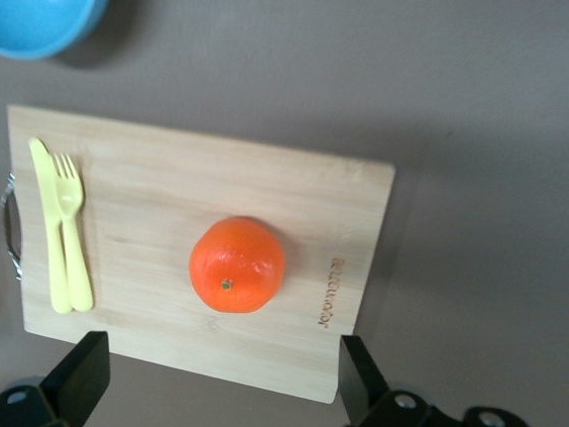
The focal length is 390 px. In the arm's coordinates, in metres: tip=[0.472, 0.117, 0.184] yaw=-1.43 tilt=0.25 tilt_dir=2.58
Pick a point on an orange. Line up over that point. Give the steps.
Orange: pixel (235, 264)
Spot straight below the gripper: (266, 238)
Gap right in the picture ≈ -0.020 m
Gap up in the picture ≈ -0.014 m
Picture right, in the arm's axes = (cos(yaw), sin(yaw)) = (cos(-1.43), sin(-1.43)) = (0.140, -0.990)
Picture up, in the arm's axes = (-sin(yaw), cos(yaw)) = (0.990, 0.140)
Move = gap right × picture right + gap up × picture up = -0.020 × (0.140, -0.990) + (-0.014) × (0.990, 0.140) = (-0.017, 0.018) m
Goal = tip + move = (0.472, 0.117) + (-0.017, 0.018) = (0.455, 0.135) m
Length of the move = √((-0.017)² + 0.018²) = 0.025 m
Lined up before the move (within 0.02 m)? 0.025 ≥ 0.02, so no
